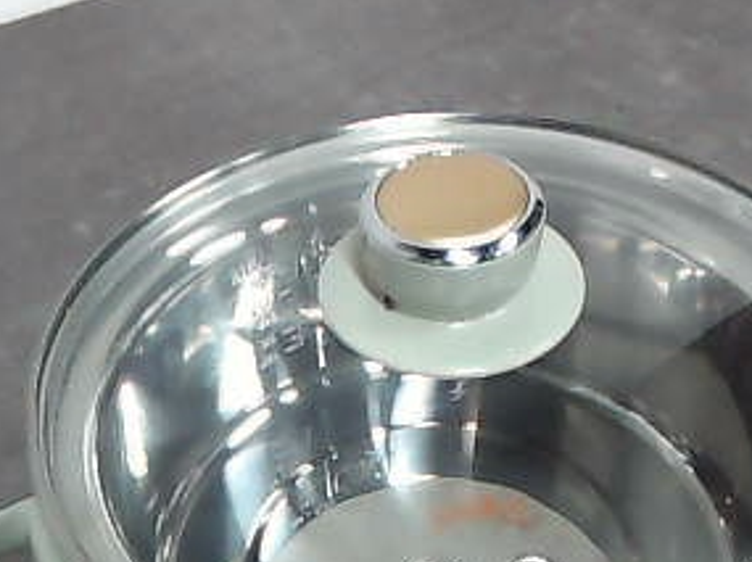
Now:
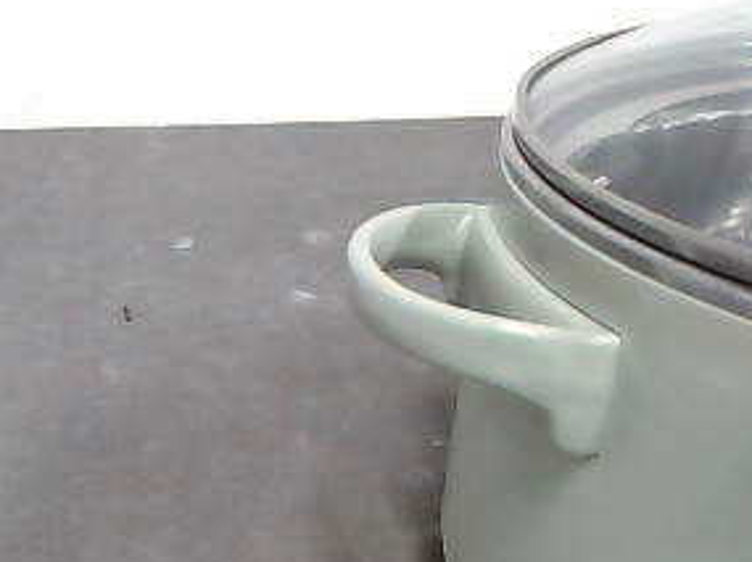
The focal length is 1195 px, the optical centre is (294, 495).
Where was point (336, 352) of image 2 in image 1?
out of view
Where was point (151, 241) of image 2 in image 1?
out of view
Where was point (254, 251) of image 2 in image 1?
out of view
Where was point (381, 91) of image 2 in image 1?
out of view
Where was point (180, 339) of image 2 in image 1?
out of view
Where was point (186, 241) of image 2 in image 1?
out of view
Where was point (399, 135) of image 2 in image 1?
out of view
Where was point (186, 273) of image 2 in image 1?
out of view
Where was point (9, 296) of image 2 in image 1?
out of view
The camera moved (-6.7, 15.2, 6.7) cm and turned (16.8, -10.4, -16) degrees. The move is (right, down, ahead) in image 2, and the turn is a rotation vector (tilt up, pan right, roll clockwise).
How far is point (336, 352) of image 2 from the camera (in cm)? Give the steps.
In image 1: out of view, so can't triangulate
Estimated depth ≈ 47.6 cm
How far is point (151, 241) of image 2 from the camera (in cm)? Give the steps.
In image 1: out of view, so can't triangulate
Estimated depth ≈ 57.2 cm
